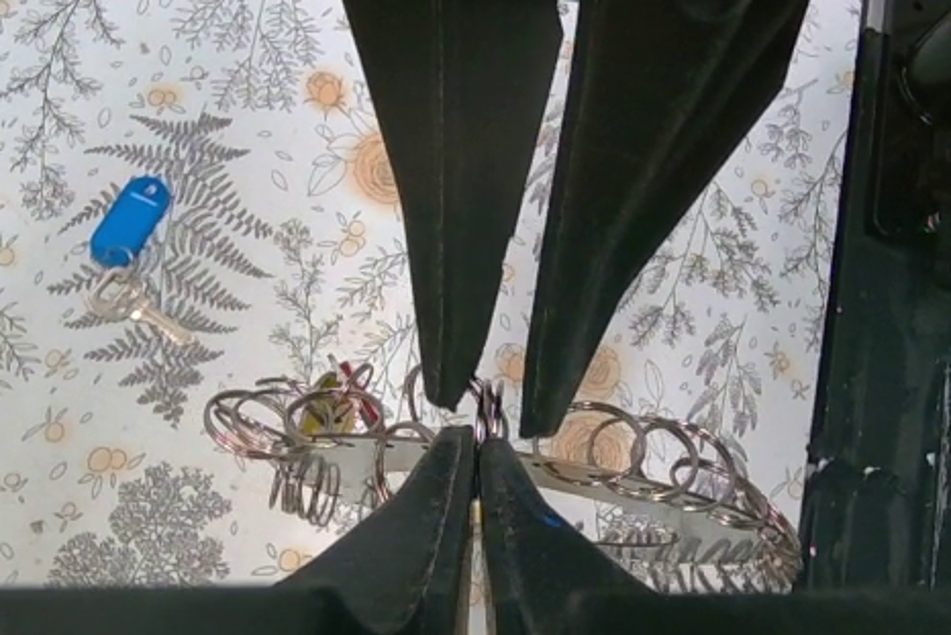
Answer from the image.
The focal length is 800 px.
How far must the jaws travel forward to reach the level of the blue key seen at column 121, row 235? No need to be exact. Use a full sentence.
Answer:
Counting only the direction the gripper points, the blue key seen at column 121, row 235 is ahead of the jaw tips by 201 millimeters.
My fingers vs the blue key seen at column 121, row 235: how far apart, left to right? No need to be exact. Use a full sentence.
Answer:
The left/right gap between the gripper fingers and the blue key seen at column 121, row 235 measures 171 millimeters left.
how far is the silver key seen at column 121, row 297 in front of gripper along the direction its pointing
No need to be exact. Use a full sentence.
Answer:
The axial distance from the jaws to the silver key seen at column 121, row 297 is 177 millimeters.
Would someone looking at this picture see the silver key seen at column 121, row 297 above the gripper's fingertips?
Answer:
Yes.
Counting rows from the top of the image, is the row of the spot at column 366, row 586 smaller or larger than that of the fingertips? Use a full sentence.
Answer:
The row number is larger for the spot at column 366, row 586.
